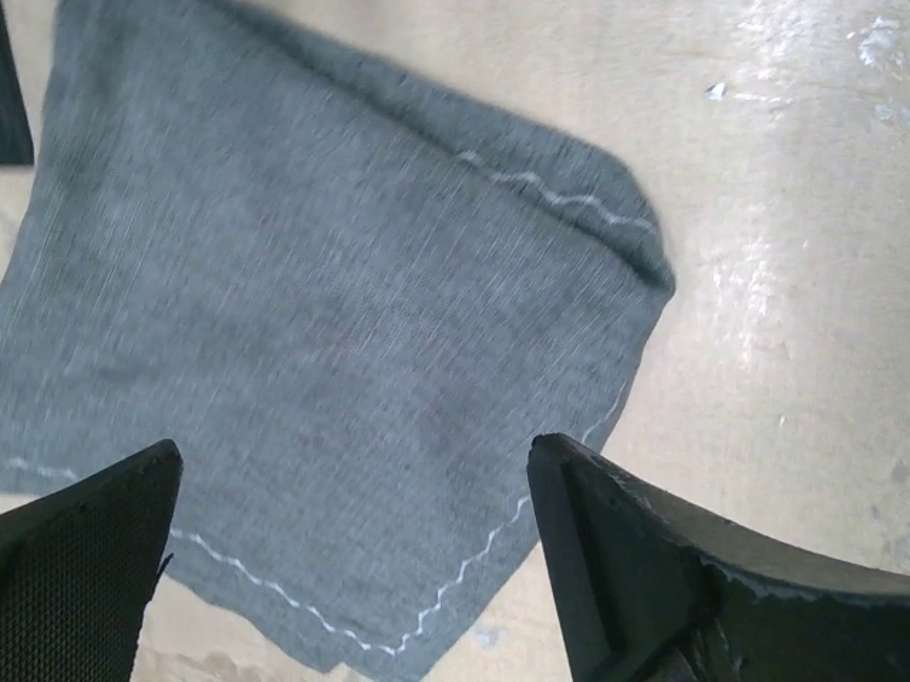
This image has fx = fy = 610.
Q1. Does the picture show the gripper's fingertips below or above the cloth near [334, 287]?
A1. In the picture, the gripper's fingertips are below the cloth near [334, 287].

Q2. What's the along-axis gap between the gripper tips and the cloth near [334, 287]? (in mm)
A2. Something like 94 mm.

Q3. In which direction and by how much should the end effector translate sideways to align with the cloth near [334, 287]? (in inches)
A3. Probably 0.6 in left.

